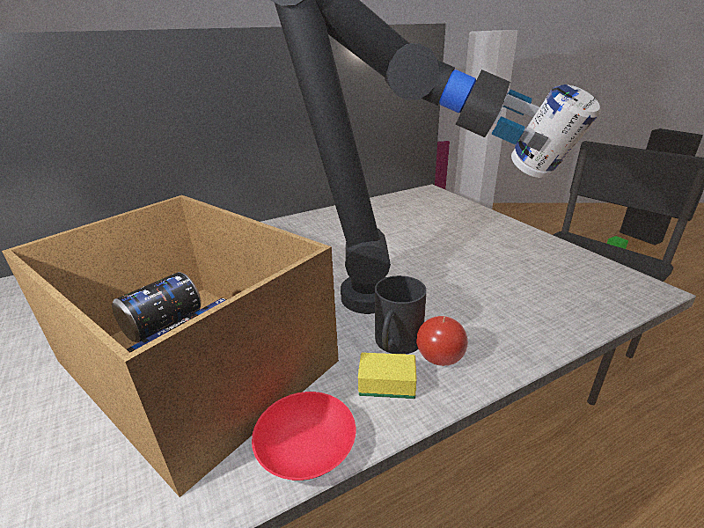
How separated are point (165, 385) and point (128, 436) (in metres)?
0.19

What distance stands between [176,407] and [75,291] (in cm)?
39.3

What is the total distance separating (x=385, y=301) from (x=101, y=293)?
20.32 inches

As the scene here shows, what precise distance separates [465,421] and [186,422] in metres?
0.38

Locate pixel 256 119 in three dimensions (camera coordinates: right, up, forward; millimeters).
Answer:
(-263, 399, 1115)

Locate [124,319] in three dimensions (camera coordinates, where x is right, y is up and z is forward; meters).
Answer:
(-0.337, -0.083, 0.599)

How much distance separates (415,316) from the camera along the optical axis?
673mm

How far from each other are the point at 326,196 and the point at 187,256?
1.890 ft

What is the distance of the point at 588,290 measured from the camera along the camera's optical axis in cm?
86.0

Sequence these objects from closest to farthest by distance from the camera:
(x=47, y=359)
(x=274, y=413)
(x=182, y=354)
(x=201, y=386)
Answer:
(x=182, y=354)
(x=201, y=386)
(x=274, y=413)
(x=47, y=359)

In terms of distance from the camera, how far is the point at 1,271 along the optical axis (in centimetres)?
98.3

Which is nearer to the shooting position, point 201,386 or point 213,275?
point 201,386

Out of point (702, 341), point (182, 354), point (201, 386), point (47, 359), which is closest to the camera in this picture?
point (182, 354)

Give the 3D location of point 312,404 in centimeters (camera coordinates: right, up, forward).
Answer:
(-5.7, -20.6, 59.4)

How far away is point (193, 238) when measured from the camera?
2.750 feet

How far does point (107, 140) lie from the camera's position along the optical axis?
973 millimetres

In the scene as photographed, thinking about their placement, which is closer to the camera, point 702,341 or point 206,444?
point 206,444

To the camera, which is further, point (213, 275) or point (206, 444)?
point (213, 275)

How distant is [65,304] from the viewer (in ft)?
1.57

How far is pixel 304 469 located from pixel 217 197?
0.84m

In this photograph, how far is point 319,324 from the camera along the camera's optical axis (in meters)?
0.62

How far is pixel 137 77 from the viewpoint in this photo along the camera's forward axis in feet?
3.11

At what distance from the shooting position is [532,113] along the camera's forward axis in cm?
72.2
